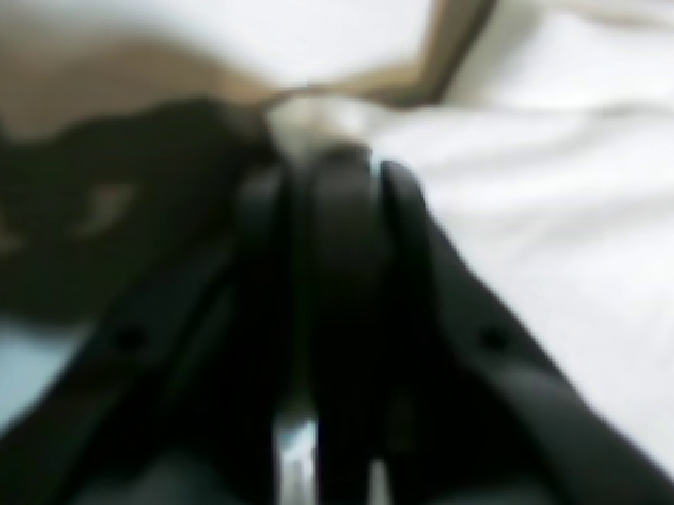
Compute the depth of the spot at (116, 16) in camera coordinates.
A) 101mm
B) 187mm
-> A) 101mm
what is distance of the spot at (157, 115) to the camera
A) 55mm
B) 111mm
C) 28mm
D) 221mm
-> B) 111mm
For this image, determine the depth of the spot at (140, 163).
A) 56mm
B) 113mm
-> B) 113mm
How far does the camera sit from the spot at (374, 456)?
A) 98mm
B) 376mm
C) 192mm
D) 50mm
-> A) 98mm
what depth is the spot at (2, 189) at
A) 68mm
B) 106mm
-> B) 106mm
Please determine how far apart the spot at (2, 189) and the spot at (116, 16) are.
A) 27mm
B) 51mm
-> A) 27mm
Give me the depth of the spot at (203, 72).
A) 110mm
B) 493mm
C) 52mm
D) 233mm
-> A) 110mm
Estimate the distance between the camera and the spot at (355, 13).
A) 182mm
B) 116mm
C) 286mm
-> B) 116mm
